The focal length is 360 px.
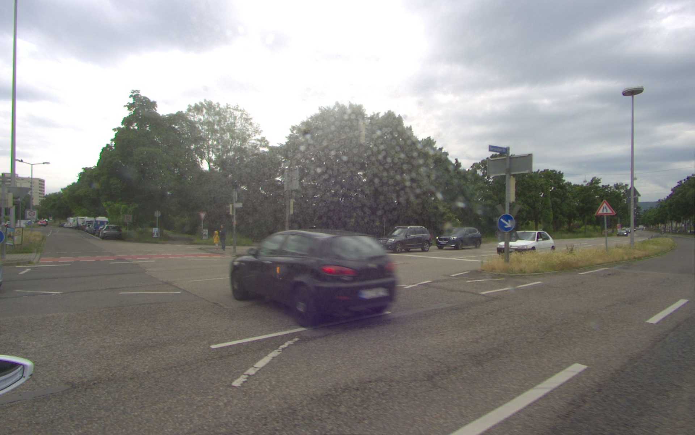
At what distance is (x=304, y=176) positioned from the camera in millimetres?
34746

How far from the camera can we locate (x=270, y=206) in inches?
1441

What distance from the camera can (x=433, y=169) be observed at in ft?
142

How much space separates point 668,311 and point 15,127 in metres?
28.0

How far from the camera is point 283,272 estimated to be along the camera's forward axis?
5740mm

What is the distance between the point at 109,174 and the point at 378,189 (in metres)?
26.3

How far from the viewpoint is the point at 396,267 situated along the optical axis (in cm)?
518

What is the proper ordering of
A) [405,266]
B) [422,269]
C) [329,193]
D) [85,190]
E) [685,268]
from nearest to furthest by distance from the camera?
[405,266] → [422,269] → [685,268] → [329,193] → [85,190]

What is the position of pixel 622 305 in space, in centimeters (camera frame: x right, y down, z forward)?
(559, 158, 723)

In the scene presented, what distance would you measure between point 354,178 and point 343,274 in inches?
1127

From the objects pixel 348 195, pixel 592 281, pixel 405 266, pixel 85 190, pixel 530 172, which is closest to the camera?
pixel 405 266

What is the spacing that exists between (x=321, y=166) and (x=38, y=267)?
22.4 metres

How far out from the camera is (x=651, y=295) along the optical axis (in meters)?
8.34

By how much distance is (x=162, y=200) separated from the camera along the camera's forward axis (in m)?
39.3

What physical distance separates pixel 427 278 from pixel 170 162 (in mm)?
32635

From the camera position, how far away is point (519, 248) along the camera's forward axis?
678 inches

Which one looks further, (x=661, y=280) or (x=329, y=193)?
(x=329, y=193)

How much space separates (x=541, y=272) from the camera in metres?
11.9

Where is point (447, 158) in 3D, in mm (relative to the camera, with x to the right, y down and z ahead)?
(12090, -7613, 43232)

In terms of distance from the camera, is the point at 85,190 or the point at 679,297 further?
the point at 85,190

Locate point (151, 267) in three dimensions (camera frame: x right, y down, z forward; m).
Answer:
(-7.29, 1.54, 13.18)

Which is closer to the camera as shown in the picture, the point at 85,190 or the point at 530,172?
the point at 530,172

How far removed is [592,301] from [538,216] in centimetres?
7190
